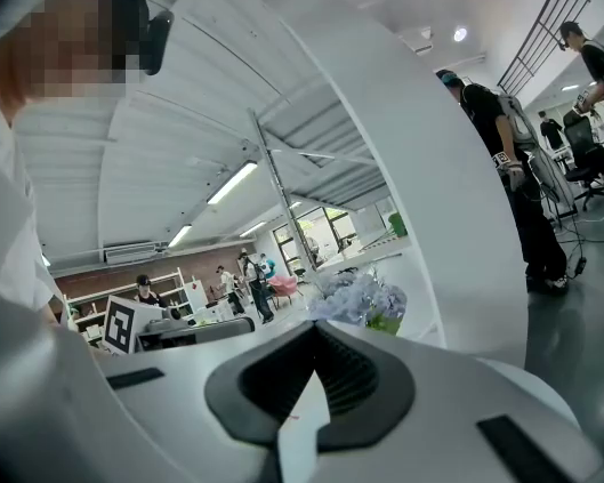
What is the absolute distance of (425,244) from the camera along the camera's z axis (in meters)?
0.340

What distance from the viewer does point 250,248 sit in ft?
13.389

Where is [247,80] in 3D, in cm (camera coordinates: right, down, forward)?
(-57.4, -158.1, 128.7)

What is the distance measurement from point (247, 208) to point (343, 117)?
3.337 metres

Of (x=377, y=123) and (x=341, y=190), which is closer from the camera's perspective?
(x=377, y=123)

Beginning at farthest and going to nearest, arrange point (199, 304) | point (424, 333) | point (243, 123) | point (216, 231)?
1. point (216, 231)
2. point (199, 304)
3. point (243, 123)
4. point (424, 333)

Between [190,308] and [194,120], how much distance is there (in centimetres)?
399.0

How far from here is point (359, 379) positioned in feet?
0.213

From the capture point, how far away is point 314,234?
12.868 feet

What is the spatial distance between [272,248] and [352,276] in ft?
12.279

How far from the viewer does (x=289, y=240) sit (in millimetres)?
3829

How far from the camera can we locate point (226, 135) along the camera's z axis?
191.3 centimetres

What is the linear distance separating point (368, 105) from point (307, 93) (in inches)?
22.32

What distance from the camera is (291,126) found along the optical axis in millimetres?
921

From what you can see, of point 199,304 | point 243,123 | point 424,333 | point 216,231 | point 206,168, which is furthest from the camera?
point 216,231

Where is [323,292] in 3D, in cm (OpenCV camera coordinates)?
(3.4, 8.3, 27.2)

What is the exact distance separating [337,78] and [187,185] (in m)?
2.972

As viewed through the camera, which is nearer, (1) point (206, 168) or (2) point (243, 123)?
(2) point (243, 123)

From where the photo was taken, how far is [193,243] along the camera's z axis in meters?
4.099

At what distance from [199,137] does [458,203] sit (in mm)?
2473

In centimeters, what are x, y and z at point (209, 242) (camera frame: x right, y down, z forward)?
(-236.8, 4.4, 417.0)

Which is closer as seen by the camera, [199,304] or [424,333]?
[424,333]

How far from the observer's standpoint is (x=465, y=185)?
10.71 inches
